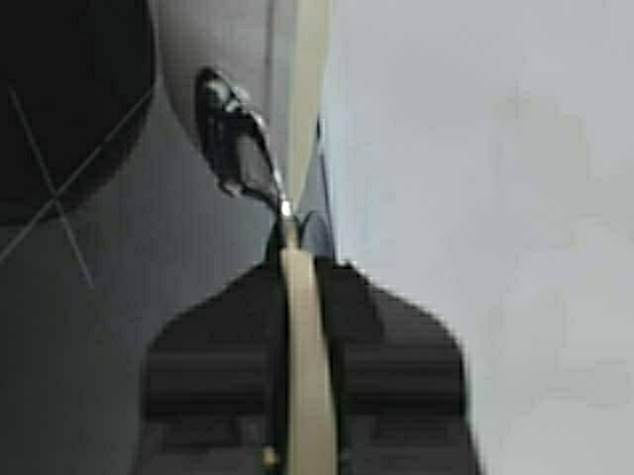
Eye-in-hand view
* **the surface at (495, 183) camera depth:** 0.691 metres.
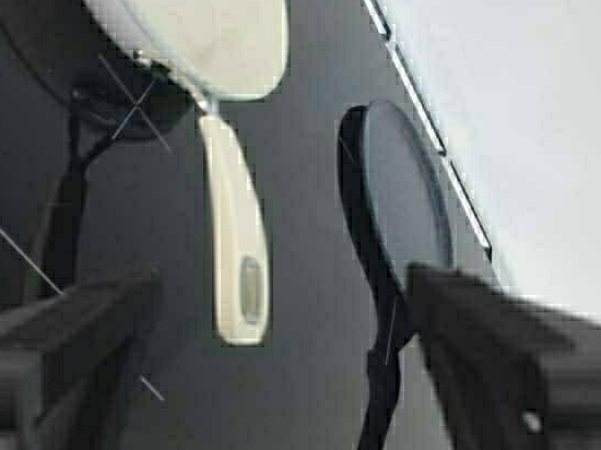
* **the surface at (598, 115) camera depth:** 0.831 metres.
